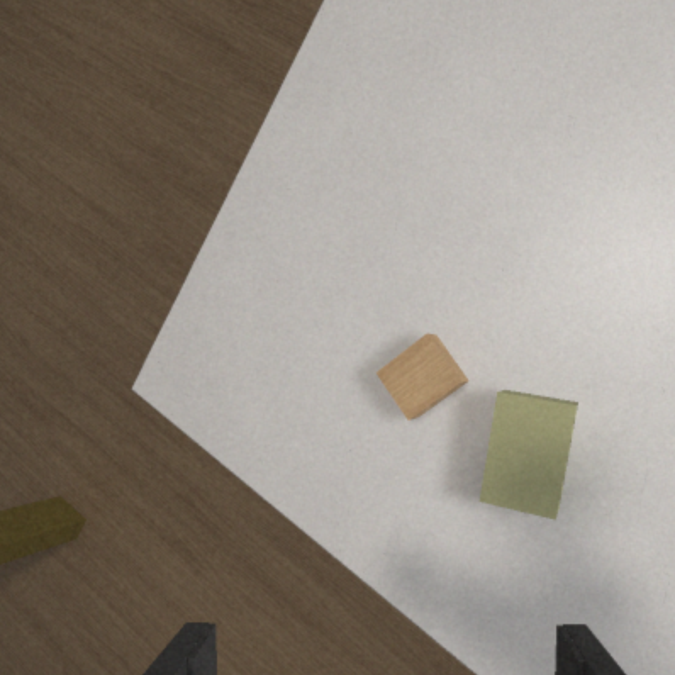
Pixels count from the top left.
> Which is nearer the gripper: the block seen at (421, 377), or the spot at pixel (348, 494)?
The block seen at (421, 377)
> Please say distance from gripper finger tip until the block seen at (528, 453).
22.2 cm
